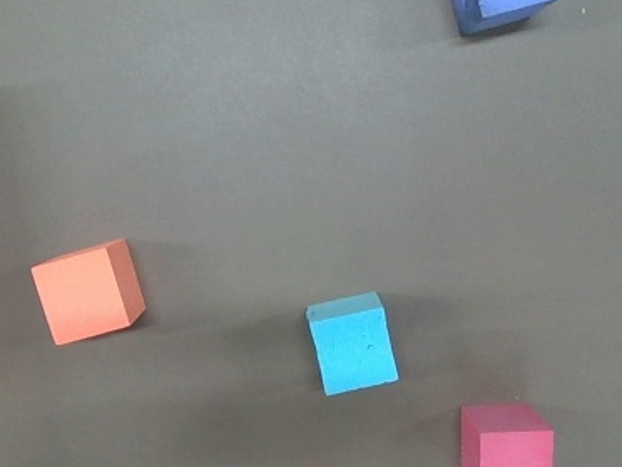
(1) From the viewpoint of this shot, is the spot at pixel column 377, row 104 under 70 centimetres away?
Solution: Yes
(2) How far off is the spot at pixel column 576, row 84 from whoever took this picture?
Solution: Approximately 53.5 centimetres
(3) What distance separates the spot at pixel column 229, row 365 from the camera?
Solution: Approximately 54.9 centimetres
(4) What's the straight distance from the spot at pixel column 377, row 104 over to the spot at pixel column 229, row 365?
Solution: Approximately 24.9 centimetres
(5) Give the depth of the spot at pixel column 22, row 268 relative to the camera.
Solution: Approximately 53.3 centimetres
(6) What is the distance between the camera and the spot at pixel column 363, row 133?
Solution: Approximately 53.2 centimetres
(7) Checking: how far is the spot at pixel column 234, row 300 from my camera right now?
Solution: Approximately 54.3 centimetres
